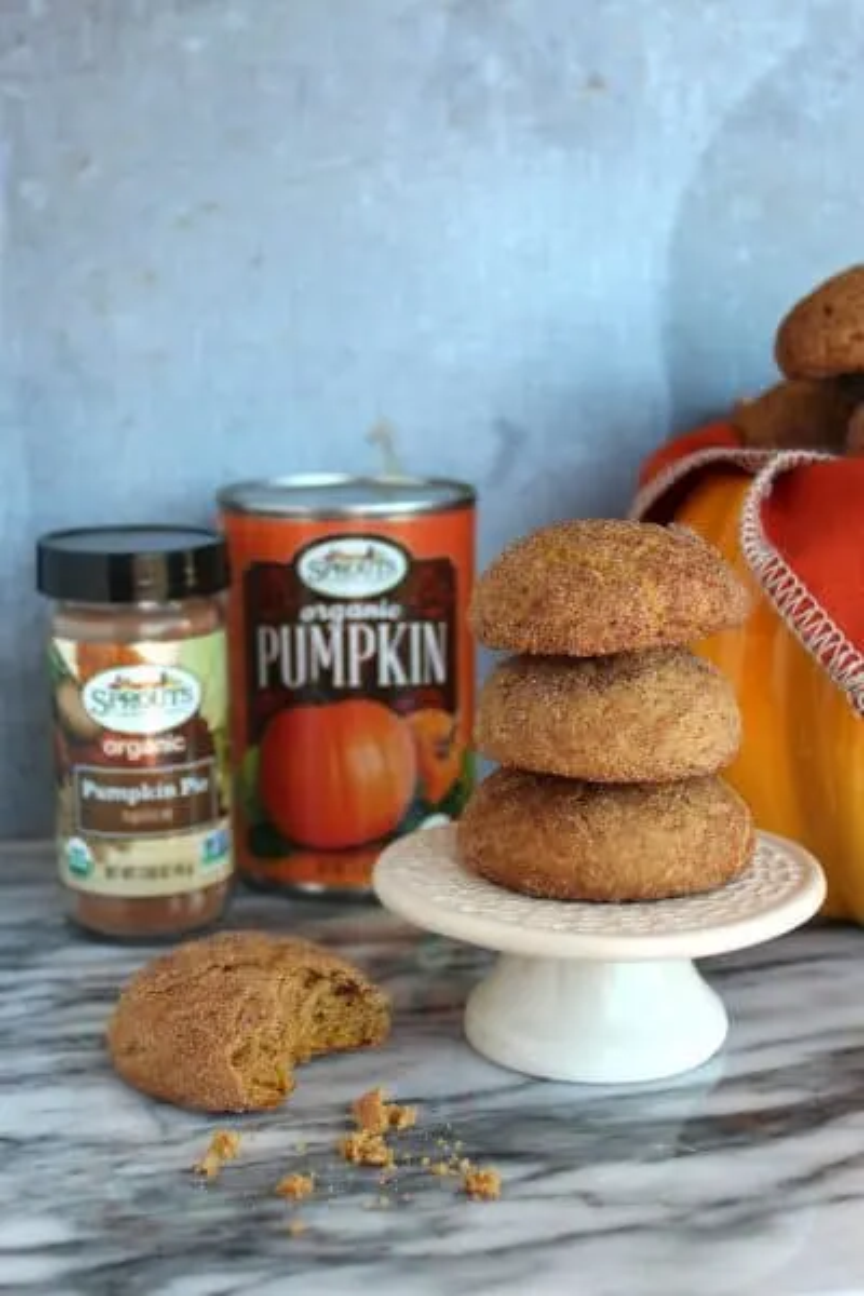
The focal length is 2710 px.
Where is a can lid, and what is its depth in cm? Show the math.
Position in the image: (344, 495)
Edge pixels: (219, 497), (474, 495)
Size in the image = √((474 − 219)² + (497 − 495)²) = 255 px
Actual size ≈ 7.5 cm
Depth = focal length × actual size / size in the image = 2710 × 7.5 / 255 = 79.7 cm
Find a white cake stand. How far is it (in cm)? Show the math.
Position in the image: (595, 960)
Edge pixels: (383, 903), (811, 916)
Size in the image = √((811 − 383)² + (916 − 903)²) = 428 px
Actual size ≈ 10.7 cm
Depth = focal length × actual size / size in the image = 2710 × 10.7 / 428 = 67.7 cm
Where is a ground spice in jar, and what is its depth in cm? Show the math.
Position in the image: (141, 726)
Edge pixels: (128, 528), (150, 938)
Size in the image = √((150 − 128)² + (938 − 528)²) = 411 px
Actual size ≈ 11.4 cm
Depth = focal length × actual size / size in the image = 2710 × 11.4 / 411 = 75.2 cm
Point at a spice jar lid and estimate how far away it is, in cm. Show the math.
Position in the image: (132, 564)
Edge pixels: (37, 567), (227, 562)
Size in the image = √((227 − 37)² + (567 − 562)²) = 190 px
Actual size ≈ 5.2 cm
Depth = focal length × actual size / size in the image = 2710 × 5.2 / 190 = 74.2 cm
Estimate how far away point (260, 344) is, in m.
0.835
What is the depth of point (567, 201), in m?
0.840
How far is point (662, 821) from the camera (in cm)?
67.1
